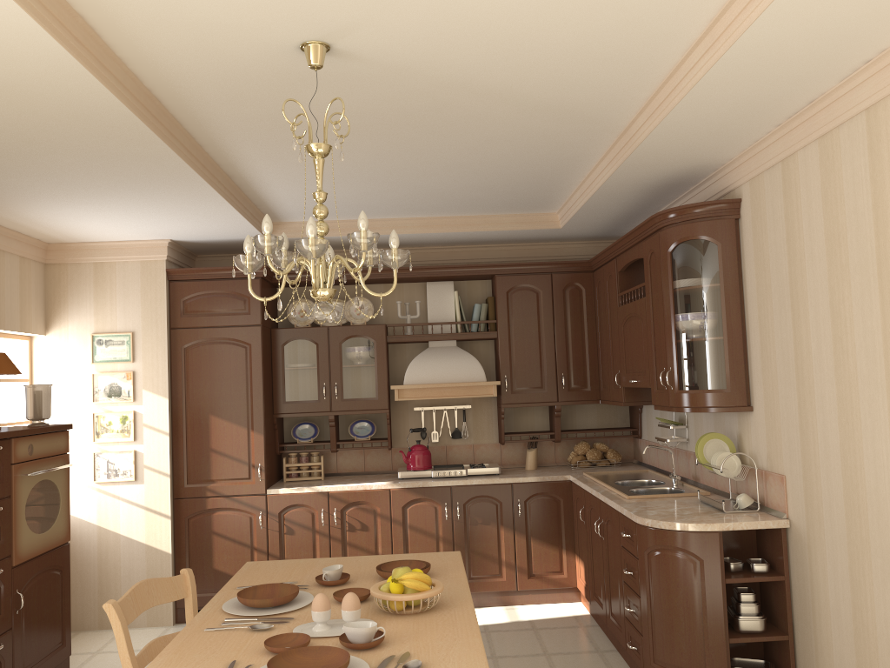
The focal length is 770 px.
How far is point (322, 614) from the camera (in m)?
2.27
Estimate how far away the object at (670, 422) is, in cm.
465.7
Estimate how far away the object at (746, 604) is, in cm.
347.0
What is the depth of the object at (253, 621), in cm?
237.1
